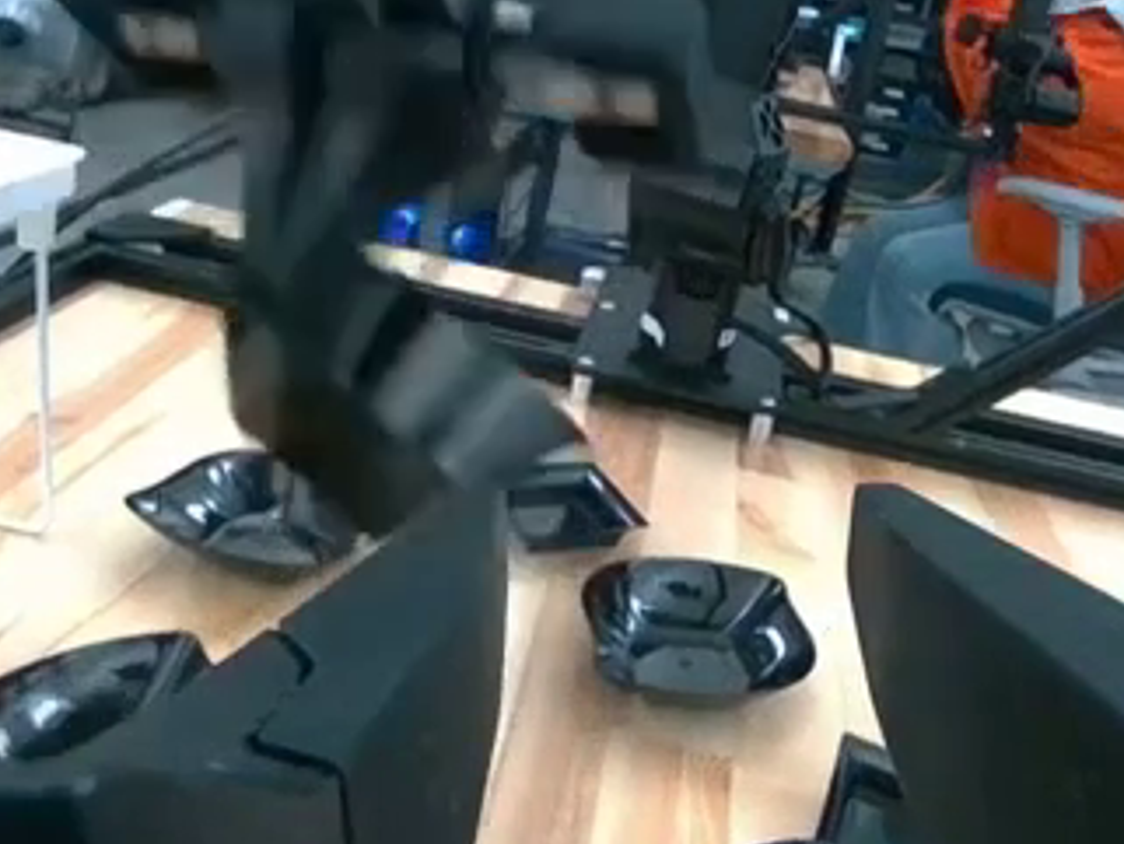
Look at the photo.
Looking at the picture, what's the actual width of the angular black plate located at (702, 639)?
Options: 16.1 cm | 5.4 cm | 9.3 cm
=> 5.4 cm
How far is the angular black plate located at (702, 639) from me, looking through this camera?
Options: 22.2 cm | 42.5 cm
=> 42.5 cm
longest dimension the angular black plate located at (702, 639)
Options: 14.5 cm | 4.8 cm | 8.3 cm | 25.2 cm
=> 8.3 cm
